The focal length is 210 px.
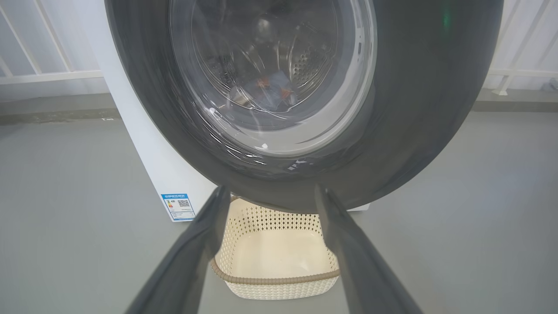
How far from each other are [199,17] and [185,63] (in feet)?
0.248

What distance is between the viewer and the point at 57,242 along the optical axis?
554 mm

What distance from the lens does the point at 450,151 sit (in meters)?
0.903

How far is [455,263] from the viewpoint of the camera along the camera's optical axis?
1.673 feet

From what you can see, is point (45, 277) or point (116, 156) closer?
point (45, 277)

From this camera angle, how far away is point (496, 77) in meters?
1.264

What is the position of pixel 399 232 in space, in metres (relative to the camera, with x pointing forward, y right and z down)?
(0.587, 0.334, 0.222)

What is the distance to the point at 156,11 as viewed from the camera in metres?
0.296

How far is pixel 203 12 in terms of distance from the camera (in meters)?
0.331

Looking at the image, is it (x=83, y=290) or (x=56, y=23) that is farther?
(x=56, y=23)

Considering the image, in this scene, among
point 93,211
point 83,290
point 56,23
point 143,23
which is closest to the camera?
point 143,23

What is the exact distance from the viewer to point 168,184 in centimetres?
51.0

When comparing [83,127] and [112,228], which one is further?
[83,127]

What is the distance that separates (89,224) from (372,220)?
32.50 inches

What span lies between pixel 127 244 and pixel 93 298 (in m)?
0.135

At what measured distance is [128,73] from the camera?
33.5 cm

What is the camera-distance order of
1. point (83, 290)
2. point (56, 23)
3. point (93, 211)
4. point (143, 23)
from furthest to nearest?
point (56, 23) → point (93, 211) → point (83, 290) → point (143, 23)

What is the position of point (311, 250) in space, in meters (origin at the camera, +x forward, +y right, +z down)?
(0.553, 0.083, 0.254)

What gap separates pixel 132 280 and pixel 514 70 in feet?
6.784

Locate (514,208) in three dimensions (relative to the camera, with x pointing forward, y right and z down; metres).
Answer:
(0.645, 0.753, 0.178)

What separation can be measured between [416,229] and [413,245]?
2.26 inches

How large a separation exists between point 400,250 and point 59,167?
1188mm

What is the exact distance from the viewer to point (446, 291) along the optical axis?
1.502 feet
